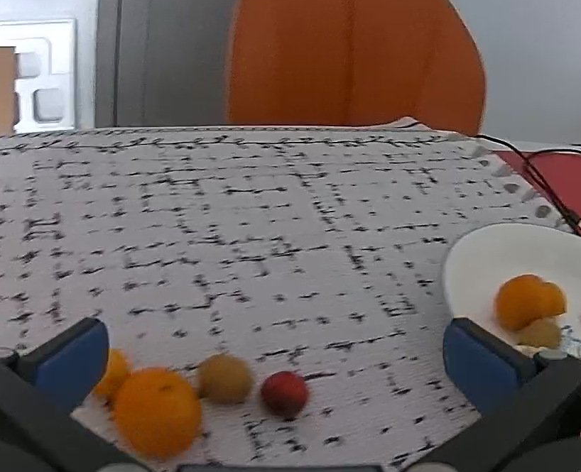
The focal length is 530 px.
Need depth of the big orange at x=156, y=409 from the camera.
It's about 8.5 inches away.
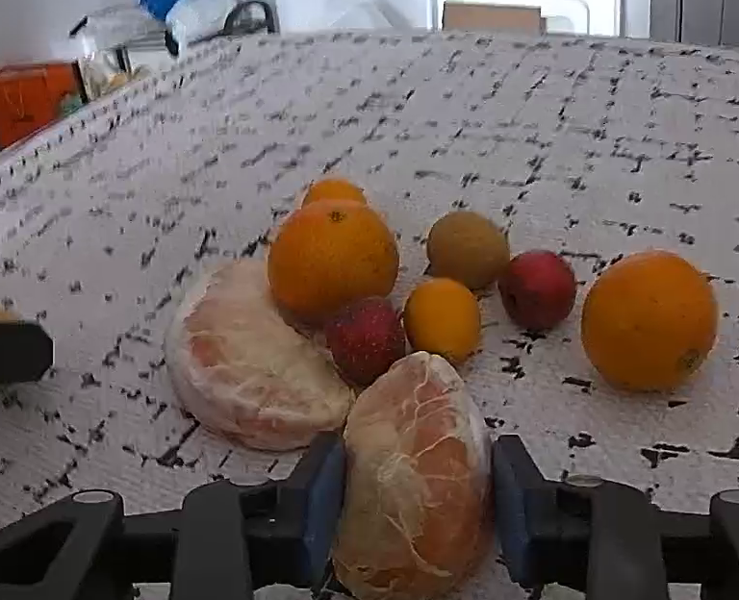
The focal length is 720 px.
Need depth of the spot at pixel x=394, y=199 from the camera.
It's about 11.2 inches away.
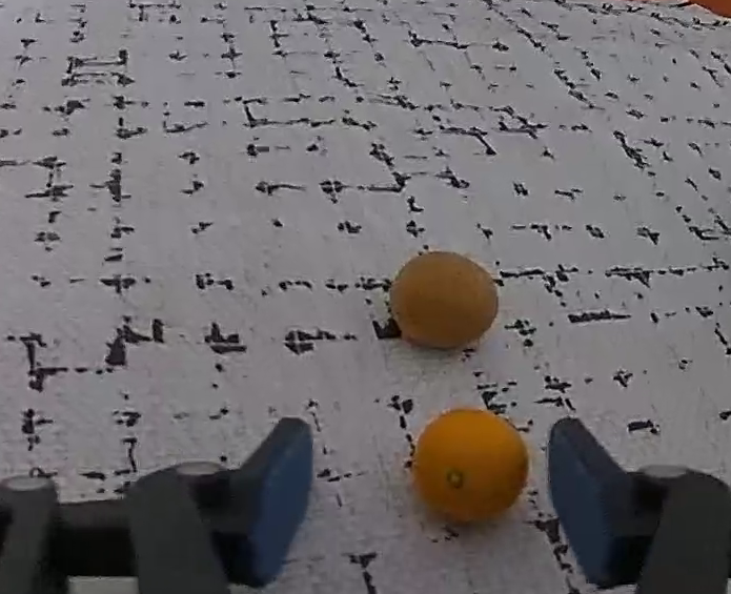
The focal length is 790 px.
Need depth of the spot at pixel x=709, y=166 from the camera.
It's about 12.5 inches away.
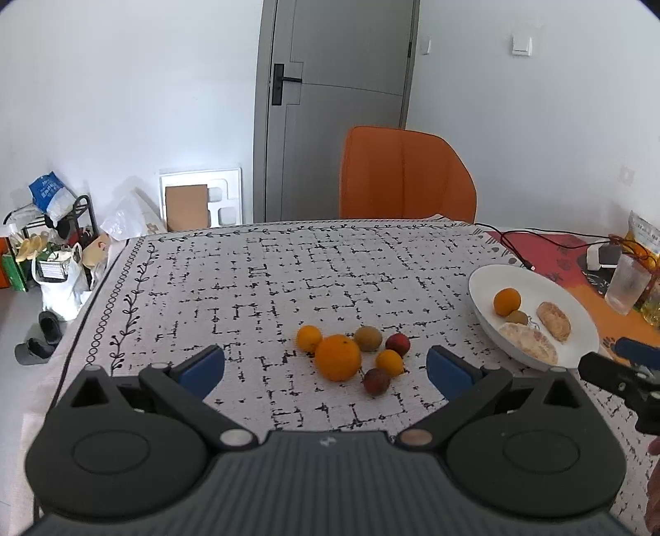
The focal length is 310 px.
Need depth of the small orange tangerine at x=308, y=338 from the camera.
It's about 11.1 inches away.
